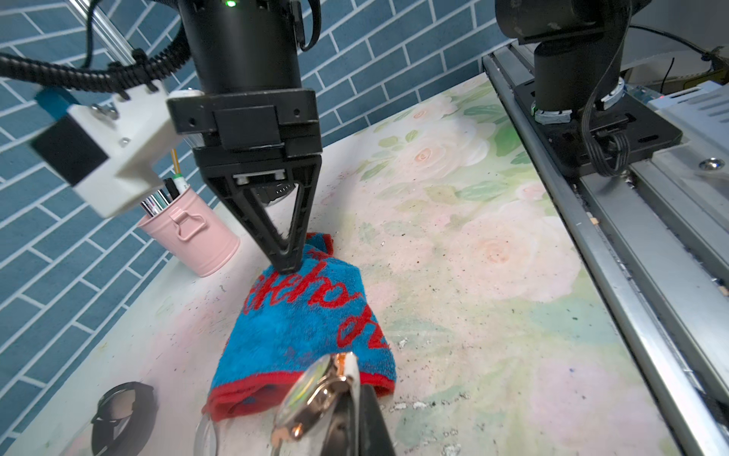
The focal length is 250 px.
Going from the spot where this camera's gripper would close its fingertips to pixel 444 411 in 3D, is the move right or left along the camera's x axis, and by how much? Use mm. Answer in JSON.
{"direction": "right", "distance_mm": 50}

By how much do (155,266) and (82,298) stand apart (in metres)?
0.134

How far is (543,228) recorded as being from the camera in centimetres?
19.6

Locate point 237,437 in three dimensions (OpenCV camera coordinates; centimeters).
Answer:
(-9.0, 13.7, 19.5)

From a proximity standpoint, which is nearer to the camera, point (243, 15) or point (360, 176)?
point (243, 15)

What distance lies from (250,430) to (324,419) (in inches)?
6.40

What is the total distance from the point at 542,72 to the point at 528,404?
0.272 meters

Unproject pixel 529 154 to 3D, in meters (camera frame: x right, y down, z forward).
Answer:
(0.179, -0.087, 0.264)

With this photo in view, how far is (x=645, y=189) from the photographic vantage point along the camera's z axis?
0.184 m

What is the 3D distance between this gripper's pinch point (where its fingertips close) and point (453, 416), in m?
0.083

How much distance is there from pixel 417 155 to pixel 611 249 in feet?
0.788

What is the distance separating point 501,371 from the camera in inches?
5.80

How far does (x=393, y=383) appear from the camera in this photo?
6.08 inches

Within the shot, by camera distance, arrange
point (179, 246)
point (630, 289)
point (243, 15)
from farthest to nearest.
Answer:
point (179, 246), point (630, 289), point (243, 15)

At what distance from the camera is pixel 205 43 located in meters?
0.122

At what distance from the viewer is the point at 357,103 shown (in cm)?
58.3

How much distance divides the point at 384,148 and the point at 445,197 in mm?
195

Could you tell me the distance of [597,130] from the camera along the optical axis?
215 millimetres

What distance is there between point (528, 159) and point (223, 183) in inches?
10.74

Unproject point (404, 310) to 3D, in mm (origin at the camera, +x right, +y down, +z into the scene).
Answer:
(38, 49, 202)

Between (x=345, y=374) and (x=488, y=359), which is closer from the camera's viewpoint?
(x=345, y=374)

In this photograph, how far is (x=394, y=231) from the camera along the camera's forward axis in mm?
272

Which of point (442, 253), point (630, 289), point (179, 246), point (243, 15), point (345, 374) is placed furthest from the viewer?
point (179, 246)

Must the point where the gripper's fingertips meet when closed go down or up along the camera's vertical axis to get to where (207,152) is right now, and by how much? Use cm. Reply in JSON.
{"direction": "up", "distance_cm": 9.4}

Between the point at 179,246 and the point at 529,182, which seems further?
the point at 179,246

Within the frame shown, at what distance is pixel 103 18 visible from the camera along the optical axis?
56.2cm

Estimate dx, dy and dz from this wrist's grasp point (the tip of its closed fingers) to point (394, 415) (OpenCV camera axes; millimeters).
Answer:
(23, 47, 61)
